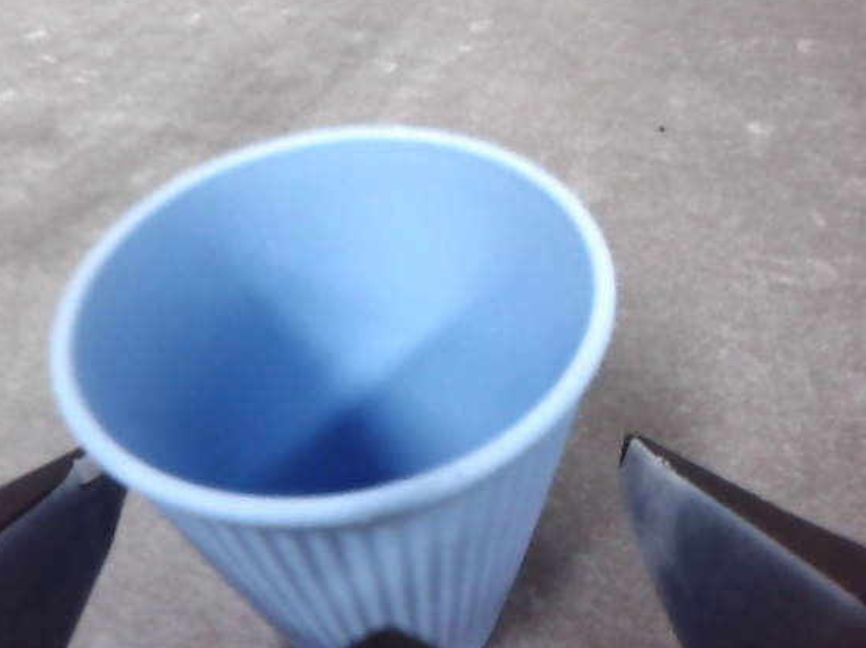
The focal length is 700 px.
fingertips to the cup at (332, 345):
0.033m
